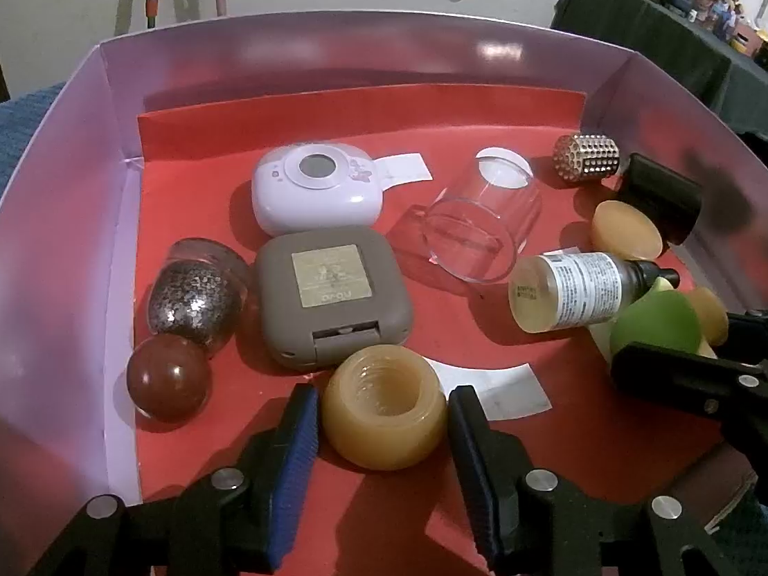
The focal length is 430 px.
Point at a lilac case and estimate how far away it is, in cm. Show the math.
Location: (316, 187)
Edges: (251, 193), (378, 179)
Apparent size = √((378 − 251)² + (193 − 179)²) = 128 px
True size ≈ 4.8 cm
Distance = focal length × true size / apparent size = 430 × 4.8 / 128 = 16.1 cm
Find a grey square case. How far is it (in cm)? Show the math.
Location: (332, 294)
Edges: (260, 310), (403, 279)
Apparent size = √((403 − 260)² + (310 − 279)²) = 146 px
True size ≈ 4.6 cm
Distance = focal length × true size / apparent size = 430 × 4.6 / 146 = 13.5 cm
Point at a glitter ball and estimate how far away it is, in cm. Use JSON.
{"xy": [195, 304], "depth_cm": 11.5}
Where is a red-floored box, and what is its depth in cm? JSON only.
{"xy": [39, 235], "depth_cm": 9.1}
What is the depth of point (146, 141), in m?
0.165
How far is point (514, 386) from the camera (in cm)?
13.8
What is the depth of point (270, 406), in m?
0.124
